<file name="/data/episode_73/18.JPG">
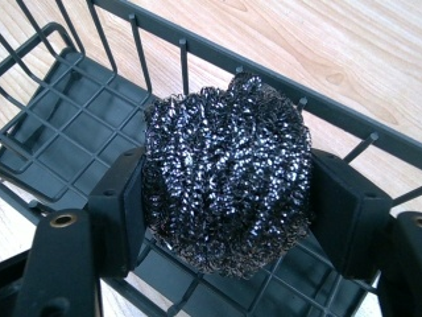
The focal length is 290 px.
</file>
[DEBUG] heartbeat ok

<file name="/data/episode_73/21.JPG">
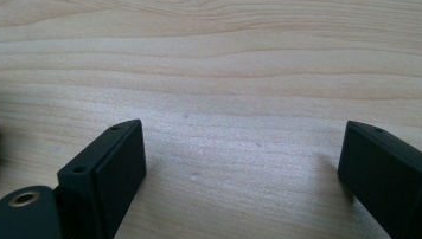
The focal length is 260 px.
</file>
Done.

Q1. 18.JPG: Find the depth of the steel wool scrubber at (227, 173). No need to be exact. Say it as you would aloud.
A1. three inches

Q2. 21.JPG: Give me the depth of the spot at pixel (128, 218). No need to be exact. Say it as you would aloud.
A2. four inches

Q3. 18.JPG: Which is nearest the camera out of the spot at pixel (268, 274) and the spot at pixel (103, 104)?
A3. the spot at pixel (268, 274)

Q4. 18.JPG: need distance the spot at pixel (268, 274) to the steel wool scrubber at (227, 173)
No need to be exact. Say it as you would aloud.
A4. four inches

